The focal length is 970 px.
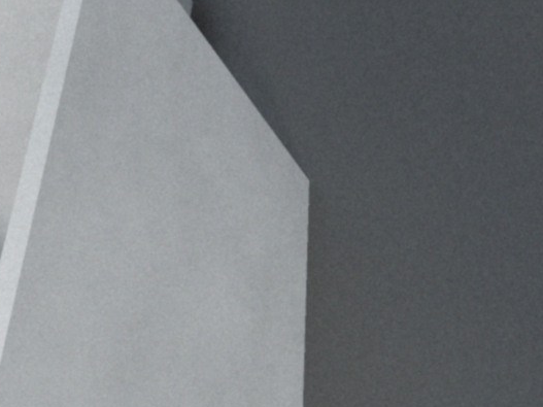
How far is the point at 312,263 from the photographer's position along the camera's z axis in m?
0.422

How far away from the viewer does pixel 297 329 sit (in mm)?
397

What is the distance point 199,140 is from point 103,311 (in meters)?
0.098

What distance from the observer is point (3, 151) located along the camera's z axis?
0.429 m

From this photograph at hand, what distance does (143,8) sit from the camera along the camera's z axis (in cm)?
33.5

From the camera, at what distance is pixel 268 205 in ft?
1.306

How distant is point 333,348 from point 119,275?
0.136 m

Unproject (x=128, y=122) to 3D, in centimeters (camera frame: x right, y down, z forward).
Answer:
(-4.5, -2.6, 30.8)

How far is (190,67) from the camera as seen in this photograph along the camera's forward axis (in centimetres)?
35.8

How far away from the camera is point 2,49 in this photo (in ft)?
1.233

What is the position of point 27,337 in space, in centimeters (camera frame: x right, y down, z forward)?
(-6.0, 3.3, 23.9)

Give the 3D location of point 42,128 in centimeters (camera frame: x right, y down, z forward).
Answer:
(-6.4, -2.1, 27.1)

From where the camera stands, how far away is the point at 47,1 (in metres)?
0.354

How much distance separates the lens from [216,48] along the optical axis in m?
0.532
